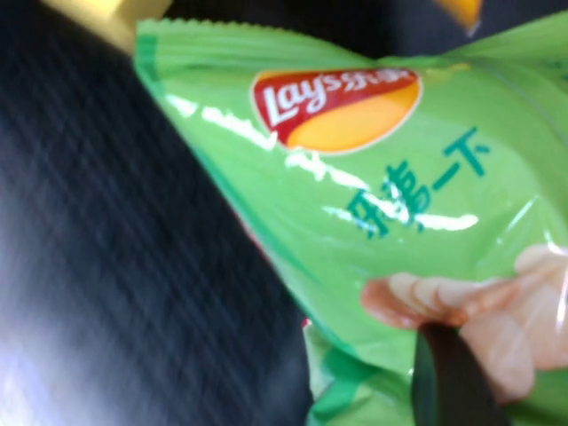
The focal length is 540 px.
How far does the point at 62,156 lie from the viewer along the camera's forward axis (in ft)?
0.55

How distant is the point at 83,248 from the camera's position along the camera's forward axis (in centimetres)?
17.1

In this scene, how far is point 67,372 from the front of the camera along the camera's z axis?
173 mm

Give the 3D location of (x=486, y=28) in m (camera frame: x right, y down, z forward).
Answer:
(0.065, -0.063, 0.174)

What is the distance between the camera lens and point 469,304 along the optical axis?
10.5 centimetres

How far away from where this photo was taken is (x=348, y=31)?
17.2cm

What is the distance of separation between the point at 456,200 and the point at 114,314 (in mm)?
117

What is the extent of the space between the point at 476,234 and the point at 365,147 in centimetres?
2.6

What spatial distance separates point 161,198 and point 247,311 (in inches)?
1.80

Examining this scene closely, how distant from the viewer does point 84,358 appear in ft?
0.57

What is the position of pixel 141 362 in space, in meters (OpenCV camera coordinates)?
(-0.045, 0.044, 0.174)

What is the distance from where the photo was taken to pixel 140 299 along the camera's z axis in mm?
173

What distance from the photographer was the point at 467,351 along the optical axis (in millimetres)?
104

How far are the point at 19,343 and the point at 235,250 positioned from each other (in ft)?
0.24

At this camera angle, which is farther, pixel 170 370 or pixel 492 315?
pixel 170 370

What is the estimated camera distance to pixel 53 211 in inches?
6.67

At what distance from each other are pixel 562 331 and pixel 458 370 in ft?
0.07

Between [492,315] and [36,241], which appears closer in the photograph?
[492,315]

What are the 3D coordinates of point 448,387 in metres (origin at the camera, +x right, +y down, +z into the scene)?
(0.028, 0.027, 0.091)

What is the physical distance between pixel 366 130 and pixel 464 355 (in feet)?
0.15
